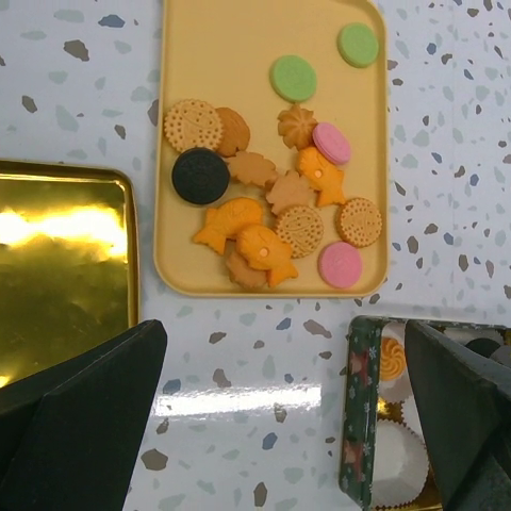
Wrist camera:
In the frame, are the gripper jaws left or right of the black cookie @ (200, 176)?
right
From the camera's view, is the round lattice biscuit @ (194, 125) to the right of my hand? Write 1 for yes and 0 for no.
0
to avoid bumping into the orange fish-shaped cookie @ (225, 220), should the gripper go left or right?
right
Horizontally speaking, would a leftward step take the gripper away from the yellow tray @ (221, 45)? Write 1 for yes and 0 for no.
0
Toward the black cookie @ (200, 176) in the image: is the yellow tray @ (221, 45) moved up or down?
down
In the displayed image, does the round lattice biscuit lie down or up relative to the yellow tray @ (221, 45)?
down
